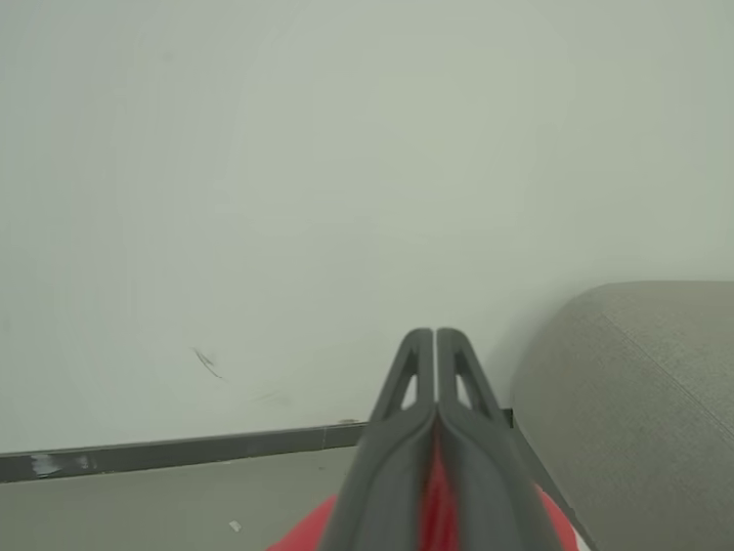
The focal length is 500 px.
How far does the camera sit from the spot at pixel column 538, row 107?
around 55.2 cm

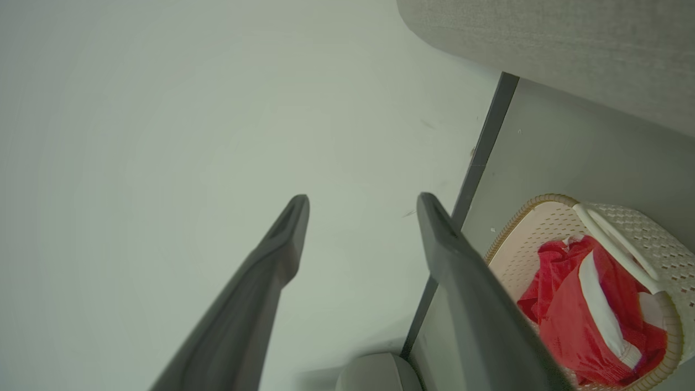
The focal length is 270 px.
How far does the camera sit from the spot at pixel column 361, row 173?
around 64.9 cm

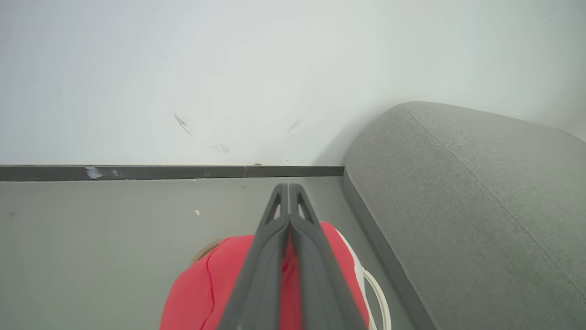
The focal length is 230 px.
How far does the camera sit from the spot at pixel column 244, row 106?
around 48.9 cm

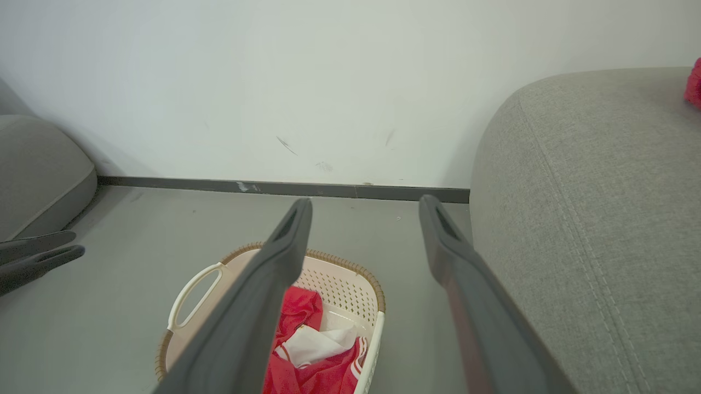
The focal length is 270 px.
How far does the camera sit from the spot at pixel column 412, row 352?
around 44.5 cm

